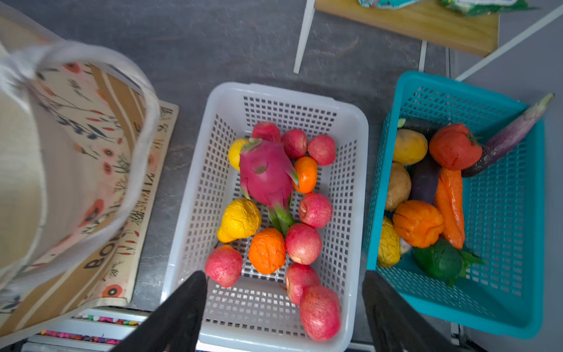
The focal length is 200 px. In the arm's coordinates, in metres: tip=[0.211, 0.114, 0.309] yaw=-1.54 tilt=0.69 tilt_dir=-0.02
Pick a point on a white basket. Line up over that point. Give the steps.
White basket: pixel (289, 100)
Going straight down, the gripper lands at: (276, 235)
Offset right in the image ≈ 0.020 m
Offset up in the image ≈ 0.206 m
Image right, in the arm's axes = (cos(yaw), sin(yaw)) = (cos(-1.54), sin(-1.54)) = (0.031, -1.000)
Image up, in the arm's axes = (-sin(yaw), cos(yaw)) = (1.000, 0.031)
Move = offset right × image right + offset up × image up = 0.020 × (0.031, -1.000) + 0.206 × (1.000, 0.031) = (0.207, -0.014) m
Goal = tip + move = (0.211, 0.114) + (0.207, -0.014) = (0.418, 0.100) m
Distance to move = √(0.207² + (-0.014)²) = 0.207 m
Lined up before the move (within 0.02 m)? 0.207 ≥ 0.02, so no
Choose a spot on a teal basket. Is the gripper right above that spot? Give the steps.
Teal basket: pixel (502, 304)
Going straight down, the gripper lands at: (276, 235)
Offset right in the image ≈ 0.359 m
Offset up in the image ≈ -0.103 m
Image right, in the arm's axes = (cos(yaw), sin(yaw)) = (cos(-1.54), sin(-1.54)) = (0.031, -1.000)
Image up, in the arm's axes = (-sin(yaw), cos(yaw)) = (1.000, 0.031)
Move = offset right × image right + offset up × image up = 0.359 × (0.031, -1.000) + (-0.103) × (1.000, 0.031) = (-0.092, -0.362) m
Goal = tip + move = (0.211, 0.114) + (-0.092, -0.362) = (0.119, -0.248) m
Distance to move = √((-0.092)² + (-0.362)²) = 0.374 m
Lined up (within 0.02 m)? 0.374 ≥ 0.02, so no
